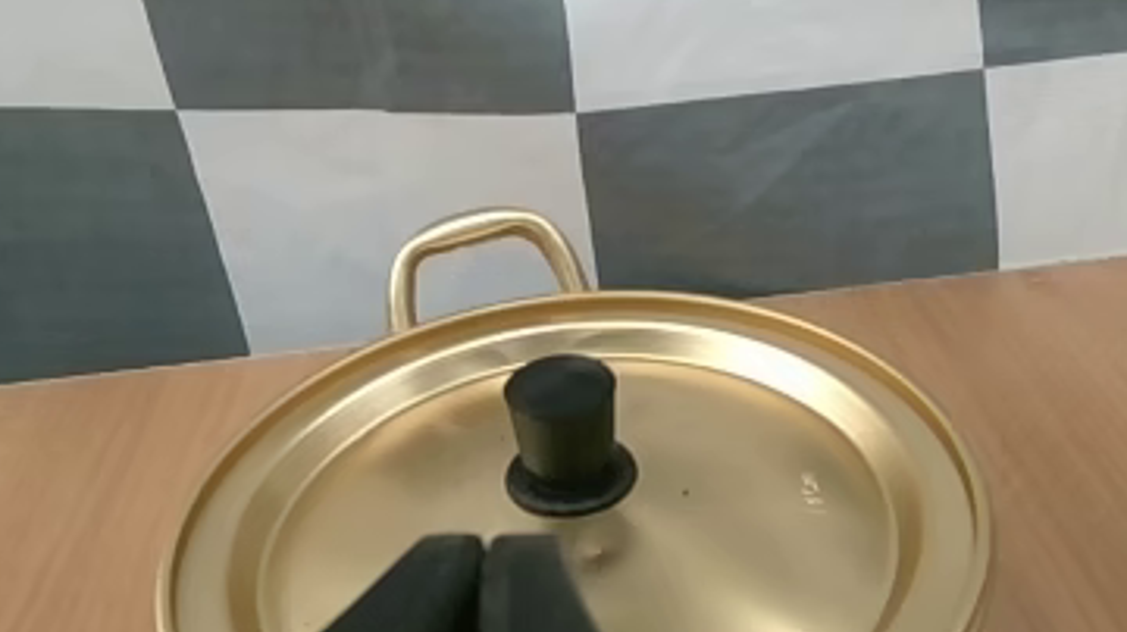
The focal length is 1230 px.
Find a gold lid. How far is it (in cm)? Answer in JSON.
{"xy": [784, 577], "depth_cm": 23.9}
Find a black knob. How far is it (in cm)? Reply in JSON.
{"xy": [571, 467], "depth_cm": 25.1}
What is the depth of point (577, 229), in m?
0.473
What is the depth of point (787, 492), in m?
0.261
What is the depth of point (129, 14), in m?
0.452
